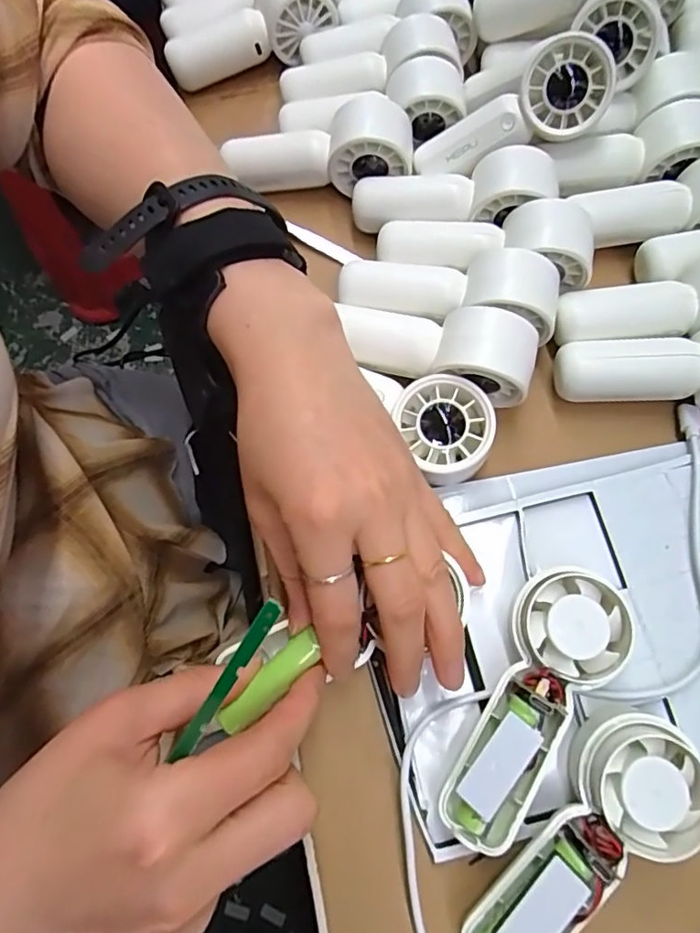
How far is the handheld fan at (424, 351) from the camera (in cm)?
27.9
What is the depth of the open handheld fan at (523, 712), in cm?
22.5
